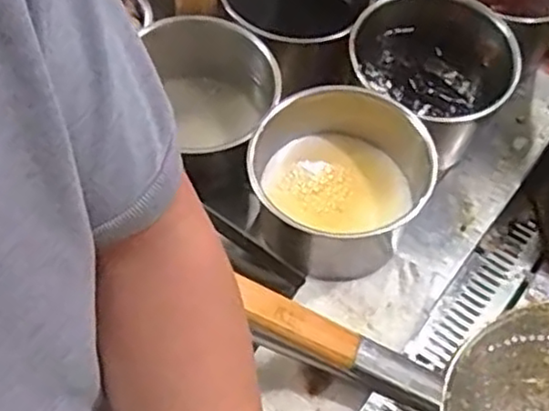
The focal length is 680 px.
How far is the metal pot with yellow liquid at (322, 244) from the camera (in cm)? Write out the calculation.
Edge pixels: (342, 87), (342, 281)
Actual size ≈ 19.9 cm
Apparent size = 281 − 87 = 194 px
Distance from the camera = focal length × actual size / apparent size = 680 × 19.9 / 194 = 69.8 cm
